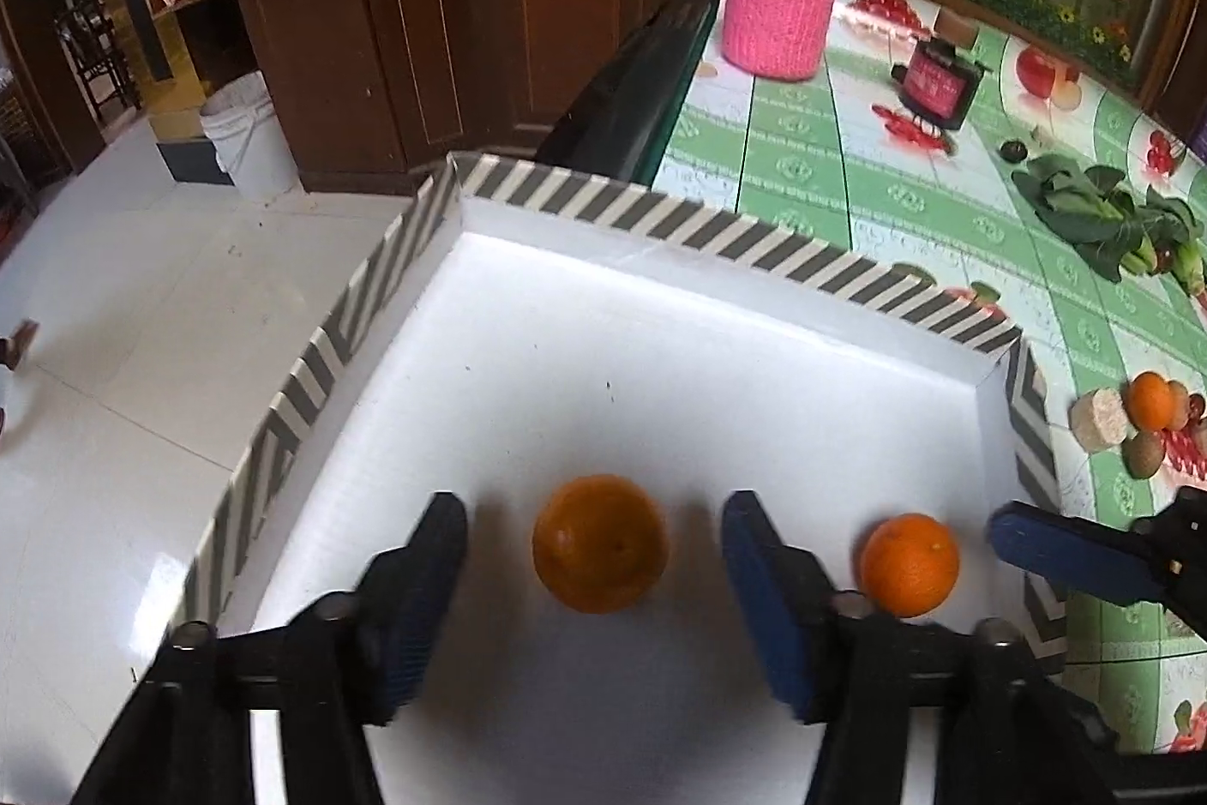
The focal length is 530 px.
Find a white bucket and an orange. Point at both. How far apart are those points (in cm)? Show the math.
White bucket: at (240, 122), depth ≈ 119.4 cm
Orange: at (602, 547), depth ≈ 10.9 cm
Gap across the image ≈ 130.1 cm
Depth gap = 119.4 − 10.9 = 108.5 cm
Distance = √(gap across the image² + depth gap²) = √(130.1² + 108.5²) = 169.4 cm
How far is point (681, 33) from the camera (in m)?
0.35
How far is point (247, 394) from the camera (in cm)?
102.3
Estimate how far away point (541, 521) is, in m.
0.12
